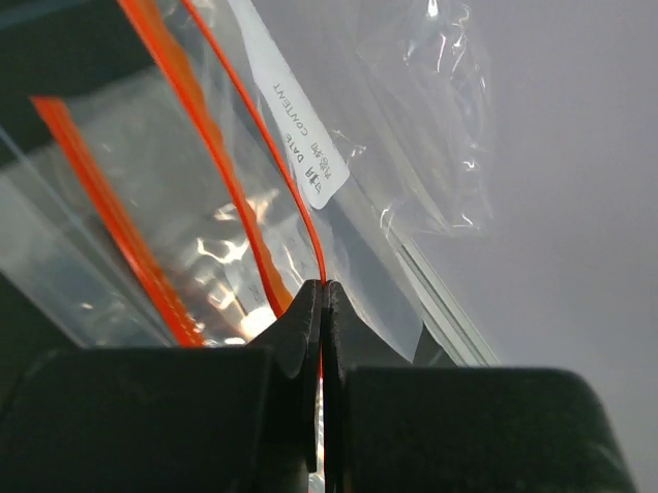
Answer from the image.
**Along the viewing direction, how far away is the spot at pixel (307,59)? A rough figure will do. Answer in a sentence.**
The spot at pixel (307,59) lies at roughly 287 mm from the camera.

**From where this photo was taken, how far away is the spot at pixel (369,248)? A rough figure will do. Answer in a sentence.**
From the lens, the spot at pixel (369,248) is about 287 mm away.

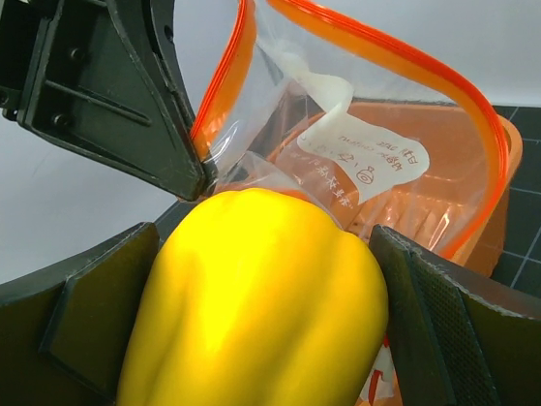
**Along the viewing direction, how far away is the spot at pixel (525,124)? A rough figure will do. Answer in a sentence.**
The spot at pixel (525,124) lies at roughly 585 mm from the camera.

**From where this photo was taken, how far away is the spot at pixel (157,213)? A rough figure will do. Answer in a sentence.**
From the lens, the spot at pixel (157,213) is about 884 mm away.

